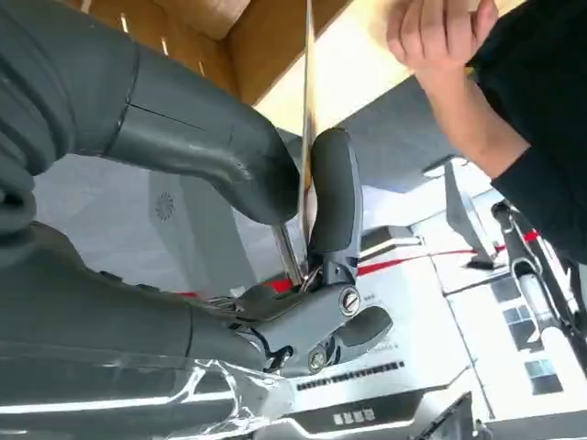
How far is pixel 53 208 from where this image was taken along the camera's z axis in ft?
7.197

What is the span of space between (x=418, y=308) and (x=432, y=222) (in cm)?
156.1

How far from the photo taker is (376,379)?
529.3 cm

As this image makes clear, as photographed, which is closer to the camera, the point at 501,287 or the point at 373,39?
the point at 373,39

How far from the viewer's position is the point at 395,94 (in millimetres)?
2165

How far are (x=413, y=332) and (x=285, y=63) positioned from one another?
5.326 metres

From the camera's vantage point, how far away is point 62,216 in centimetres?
232.3

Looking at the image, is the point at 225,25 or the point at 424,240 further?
the point at 424,240

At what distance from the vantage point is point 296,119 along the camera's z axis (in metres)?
0.579

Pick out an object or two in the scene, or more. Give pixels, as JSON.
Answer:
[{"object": "thin card", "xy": [308, 102]}]

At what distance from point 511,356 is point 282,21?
638.4 centimetres

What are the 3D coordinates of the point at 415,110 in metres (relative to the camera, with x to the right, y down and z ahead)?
(0.753, -0.673, 2.407)

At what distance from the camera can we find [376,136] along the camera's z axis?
261.8 centimetres

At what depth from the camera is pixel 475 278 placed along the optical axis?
576.4 centimetres

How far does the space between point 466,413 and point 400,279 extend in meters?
2.382

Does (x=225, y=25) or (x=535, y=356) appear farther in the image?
(x=535, y=356)

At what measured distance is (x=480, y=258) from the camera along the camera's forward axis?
3223mm

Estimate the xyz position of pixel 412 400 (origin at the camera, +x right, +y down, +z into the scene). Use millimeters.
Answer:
(1521, 2306, 4976)
